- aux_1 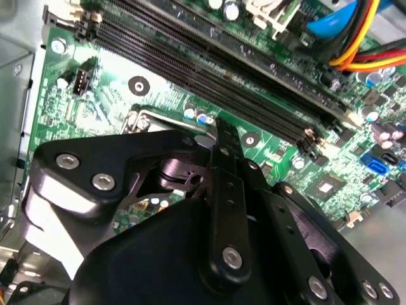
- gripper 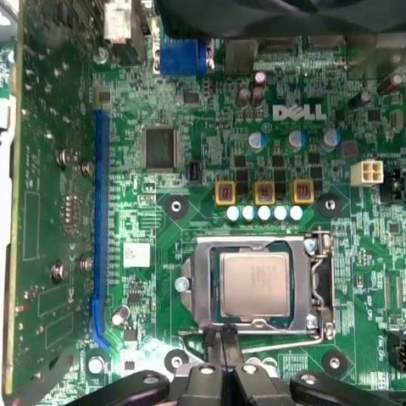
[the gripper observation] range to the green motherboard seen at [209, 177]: 166 mm.
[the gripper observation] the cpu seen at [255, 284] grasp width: 32 mm.
